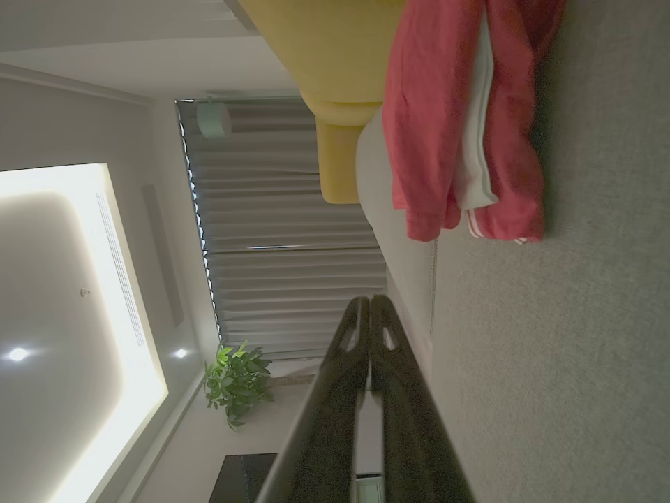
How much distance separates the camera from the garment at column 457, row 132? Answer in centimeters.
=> About 19 centimeters.
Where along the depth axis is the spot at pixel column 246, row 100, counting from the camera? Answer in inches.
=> Roughly 140 inches.
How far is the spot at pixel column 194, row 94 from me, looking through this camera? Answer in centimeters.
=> 338 centimeters.
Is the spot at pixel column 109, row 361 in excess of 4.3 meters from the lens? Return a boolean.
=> False
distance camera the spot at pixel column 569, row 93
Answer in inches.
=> Roughly 6 inches.
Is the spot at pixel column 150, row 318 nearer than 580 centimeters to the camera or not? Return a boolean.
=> True
